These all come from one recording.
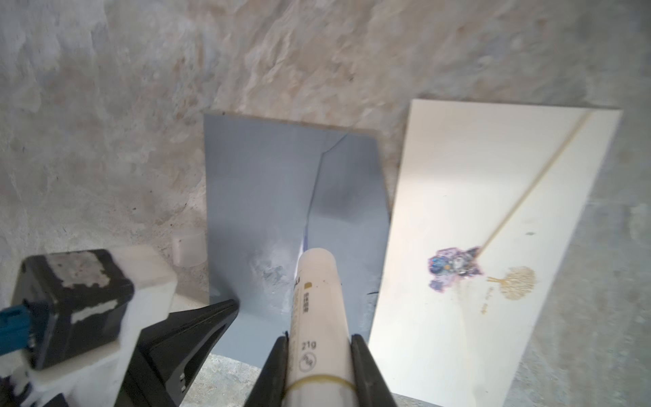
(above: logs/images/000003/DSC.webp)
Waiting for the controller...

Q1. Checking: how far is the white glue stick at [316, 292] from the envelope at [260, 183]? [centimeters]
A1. 11.1 centimetres

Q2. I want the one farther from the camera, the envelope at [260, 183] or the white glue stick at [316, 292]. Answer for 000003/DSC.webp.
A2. The envelope

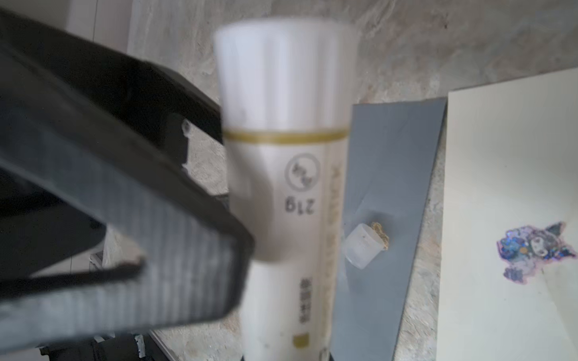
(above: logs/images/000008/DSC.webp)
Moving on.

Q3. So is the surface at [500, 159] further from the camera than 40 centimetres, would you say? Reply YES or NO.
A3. NO

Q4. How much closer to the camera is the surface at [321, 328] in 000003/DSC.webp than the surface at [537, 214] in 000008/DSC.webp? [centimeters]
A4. 8.6 centimetres

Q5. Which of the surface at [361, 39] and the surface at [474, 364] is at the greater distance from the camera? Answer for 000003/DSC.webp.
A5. The surface at [474, 364]

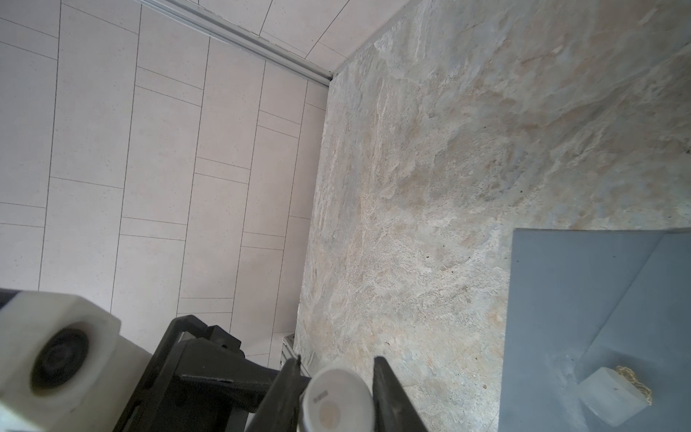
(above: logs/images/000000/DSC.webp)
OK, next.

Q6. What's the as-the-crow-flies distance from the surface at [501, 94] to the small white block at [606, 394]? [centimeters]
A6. 26.9 centimetres

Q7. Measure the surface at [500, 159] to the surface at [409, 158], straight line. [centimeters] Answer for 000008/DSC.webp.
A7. 5.5 centimetres

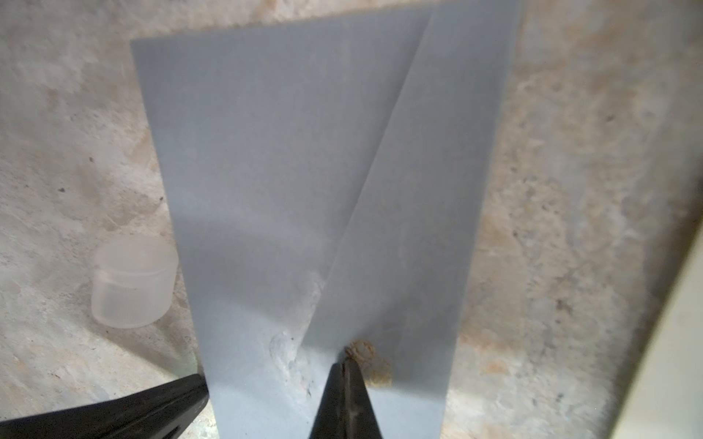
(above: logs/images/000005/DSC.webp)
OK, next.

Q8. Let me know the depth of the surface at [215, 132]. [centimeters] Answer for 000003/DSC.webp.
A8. 17.8 centimetres

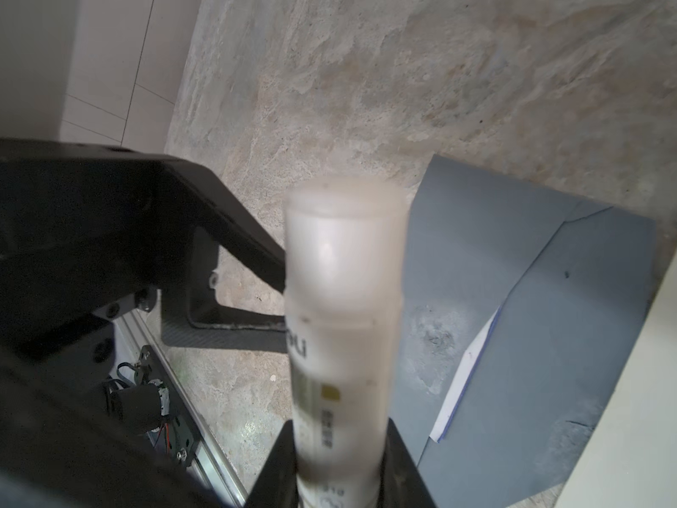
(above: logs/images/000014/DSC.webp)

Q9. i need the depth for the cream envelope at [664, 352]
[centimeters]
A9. 14.4 centimetres

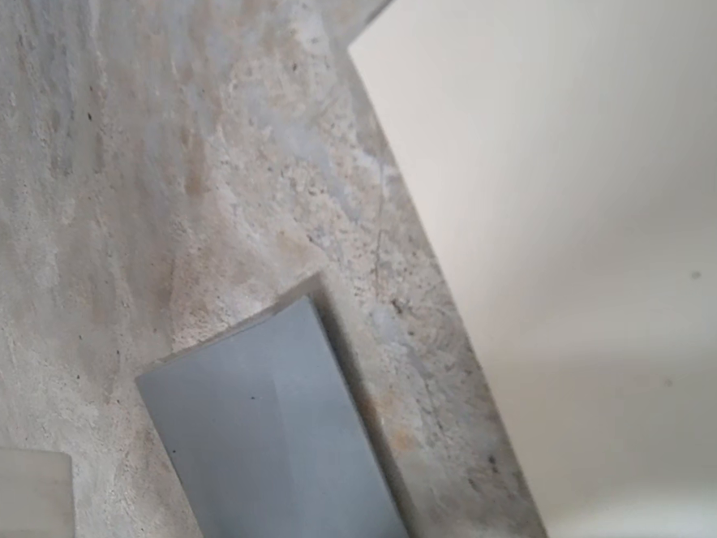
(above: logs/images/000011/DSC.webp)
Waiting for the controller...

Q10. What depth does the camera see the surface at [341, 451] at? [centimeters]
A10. 12.7 centimetres

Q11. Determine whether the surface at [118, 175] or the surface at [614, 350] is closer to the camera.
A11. The surface at [614, 350]

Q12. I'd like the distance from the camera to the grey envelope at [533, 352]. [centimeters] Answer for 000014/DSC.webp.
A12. 17.5 centimetres

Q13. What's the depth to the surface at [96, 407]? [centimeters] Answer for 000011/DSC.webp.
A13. 24.1 centimetres

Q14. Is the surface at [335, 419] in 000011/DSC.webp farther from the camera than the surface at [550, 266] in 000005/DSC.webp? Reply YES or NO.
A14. YES

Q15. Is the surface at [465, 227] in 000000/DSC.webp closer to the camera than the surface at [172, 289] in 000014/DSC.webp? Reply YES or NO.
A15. NO

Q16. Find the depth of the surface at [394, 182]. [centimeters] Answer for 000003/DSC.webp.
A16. 15.8 centimetres

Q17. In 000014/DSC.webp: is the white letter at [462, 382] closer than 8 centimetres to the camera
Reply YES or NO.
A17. NO

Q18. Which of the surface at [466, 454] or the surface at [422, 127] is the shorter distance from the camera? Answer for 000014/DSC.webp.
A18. The surface at [466, 454]

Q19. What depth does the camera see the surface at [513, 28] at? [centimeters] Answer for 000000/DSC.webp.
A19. 29.4 centimetres

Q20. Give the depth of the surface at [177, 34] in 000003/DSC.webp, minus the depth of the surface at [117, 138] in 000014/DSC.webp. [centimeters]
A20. -35.0 centimetres

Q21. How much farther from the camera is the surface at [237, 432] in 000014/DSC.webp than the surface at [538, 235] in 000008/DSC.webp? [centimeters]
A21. 15.9 centimetres

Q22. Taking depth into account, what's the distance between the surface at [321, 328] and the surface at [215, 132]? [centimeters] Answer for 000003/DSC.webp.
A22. 16.0 centimetres

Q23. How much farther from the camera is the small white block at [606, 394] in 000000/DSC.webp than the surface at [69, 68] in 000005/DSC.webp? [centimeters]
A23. 8.2 centimetres

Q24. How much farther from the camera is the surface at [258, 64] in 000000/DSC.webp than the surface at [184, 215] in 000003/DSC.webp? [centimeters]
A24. 45.0 centimetres

